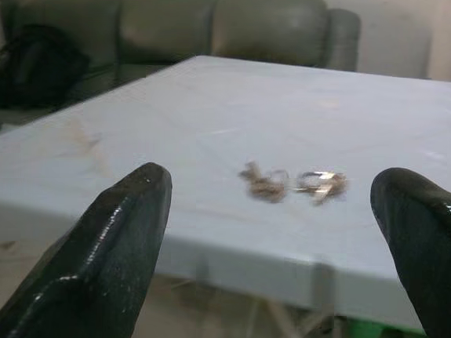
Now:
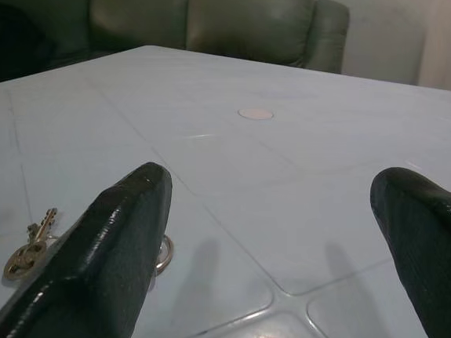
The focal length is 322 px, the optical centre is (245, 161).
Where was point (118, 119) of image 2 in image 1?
[231, 112]
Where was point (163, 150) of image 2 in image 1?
[284, 131]
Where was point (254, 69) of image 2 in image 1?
[299, 72]
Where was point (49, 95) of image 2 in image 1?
[163, 97]
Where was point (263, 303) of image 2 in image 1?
hidden
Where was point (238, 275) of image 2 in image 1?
hidden
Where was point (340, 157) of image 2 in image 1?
[411, 132]
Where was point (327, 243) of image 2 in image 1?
[436, 179]
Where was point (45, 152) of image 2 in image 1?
[205, 134]
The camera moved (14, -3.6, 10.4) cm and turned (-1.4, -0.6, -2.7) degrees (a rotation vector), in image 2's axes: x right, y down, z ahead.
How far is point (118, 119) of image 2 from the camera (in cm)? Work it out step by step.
Match in image 1: (231, 112)
Lens distortion: small
Corrected for the turn = (231, 112) rotated by (1.4, 0.6, 2.7) degrees = (237, 103)
Shift in x = 237 - 118 = 119 px
Pixels from centre = 237 - 245 = -8 px
Depth = (focal length * move right - pixels from centre * move ahead) / shift = (322 * 14 - (-8) * 10.4) / 119 = (4508 - (-83.2)) / 119 = 4591.2 / 119 = 38.6 cm
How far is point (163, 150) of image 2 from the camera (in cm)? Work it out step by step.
Match in image 1: (284, 131)
Lens distortion: small
Corrected for the turn = (284, 131) rotated by (1.4, 0.6, 2.7) degrees = (289, 125)
Shift in x = 289 - 163 = 126 px
Pixels from centre = 289 - 245 = 44 px
Depth = (focal length * move right - pixels from centre * move ahead) / shift = (322 * 14 - 44 * 10.4) / 126 = (4508 - 457.6) / 126 = 4050.4 / 126 = 32.1 cm
